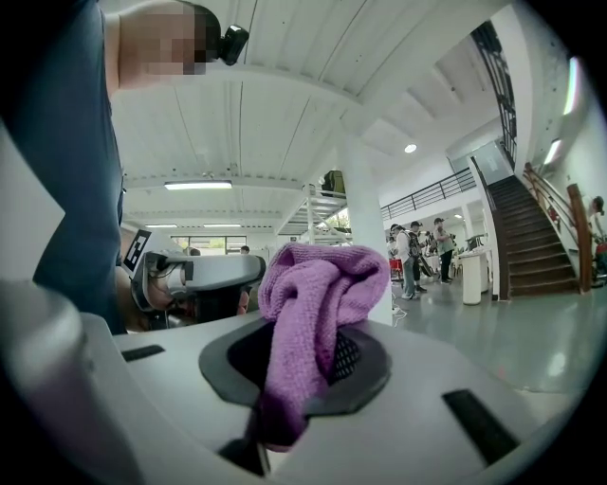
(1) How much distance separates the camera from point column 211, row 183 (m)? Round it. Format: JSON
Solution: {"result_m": 2.1}
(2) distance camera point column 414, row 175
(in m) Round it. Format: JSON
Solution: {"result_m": 5.7}
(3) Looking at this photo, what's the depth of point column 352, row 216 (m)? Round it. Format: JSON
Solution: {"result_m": 1.4}
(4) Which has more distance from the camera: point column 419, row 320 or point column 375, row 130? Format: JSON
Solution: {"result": "point column 375, row 130"}
